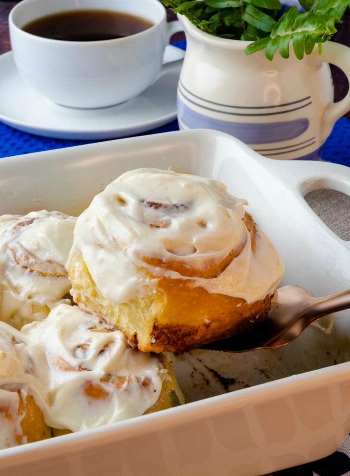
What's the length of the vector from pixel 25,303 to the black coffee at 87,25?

10.7 inches.

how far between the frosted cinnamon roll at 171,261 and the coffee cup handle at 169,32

10.8 inches.

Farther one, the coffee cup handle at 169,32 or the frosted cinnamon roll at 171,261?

The coffee cup handle.

